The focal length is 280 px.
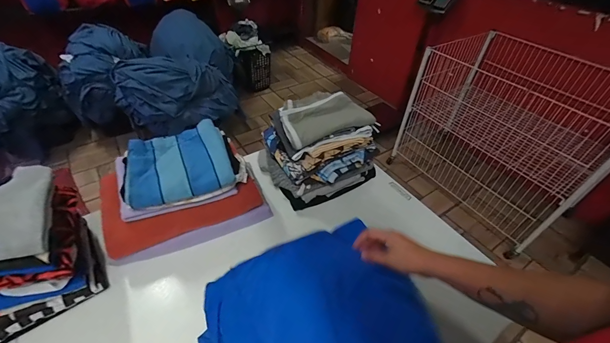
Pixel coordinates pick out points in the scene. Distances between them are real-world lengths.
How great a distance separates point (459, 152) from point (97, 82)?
7.426 ft

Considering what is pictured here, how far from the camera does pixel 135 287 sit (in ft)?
2.100

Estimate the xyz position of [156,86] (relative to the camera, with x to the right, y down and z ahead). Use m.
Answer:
(-0.814, -0.467, 1.558)

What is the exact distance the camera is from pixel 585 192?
1.278 m

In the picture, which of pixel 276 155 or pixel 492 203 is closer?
pixel 276 155

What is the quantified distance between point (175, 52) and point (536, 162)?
212.5 cm

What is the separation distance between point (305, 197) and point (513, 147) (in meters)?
1.176

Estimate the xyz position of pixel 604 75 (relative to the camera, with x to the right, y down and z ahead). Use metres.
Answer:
(1.406, -0.452, 1.337)

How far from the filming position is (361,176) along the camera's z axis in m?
0.804

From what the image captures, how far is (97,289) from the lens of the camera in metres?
0.572

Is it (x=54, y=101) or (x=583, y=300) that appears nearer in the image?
(x=583, y=300)

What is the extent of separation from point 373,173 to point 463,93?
135.4cm

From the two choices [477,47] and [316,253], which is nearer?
[316,253]

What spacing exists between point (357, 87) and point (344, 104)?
7.328 feet

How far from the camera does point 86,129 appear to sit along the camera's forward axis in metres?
1.962

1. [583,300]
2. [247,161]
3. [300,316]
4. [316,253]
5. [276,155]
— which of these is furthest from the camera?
[247,161]

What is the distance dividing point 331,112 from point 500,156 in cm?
109.1

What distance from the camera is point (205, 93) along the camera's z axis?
1.702 meters

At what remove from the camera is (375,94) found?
8.780ft

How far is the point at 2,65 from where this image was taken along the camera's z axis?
1577 mm

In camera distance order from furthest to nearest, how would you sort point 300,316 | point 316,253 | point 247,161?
1. point 247,161
2. point 316,253
3. point 300,316

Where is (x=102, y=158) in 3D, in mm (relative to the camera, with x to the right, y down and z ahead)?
(-1428, -93, 2009)

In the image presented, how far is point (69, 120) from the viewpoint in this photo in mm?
1849
